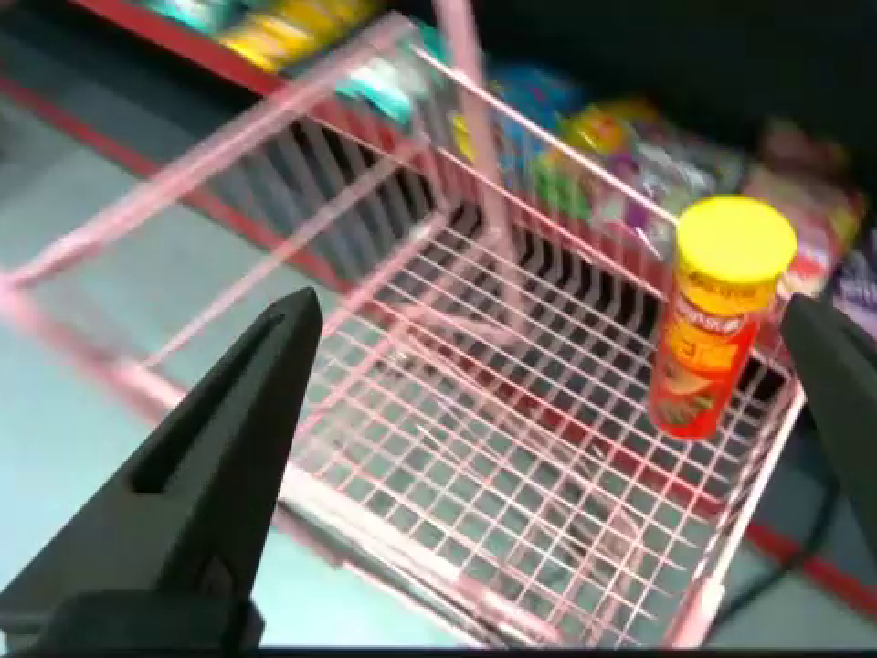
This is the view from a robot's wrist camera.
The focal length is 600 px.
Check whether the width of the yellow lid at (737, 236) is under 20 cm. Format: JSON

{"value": true}

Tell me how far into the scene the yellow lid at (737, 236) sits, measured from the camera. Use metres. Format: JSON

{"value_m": 0.366}

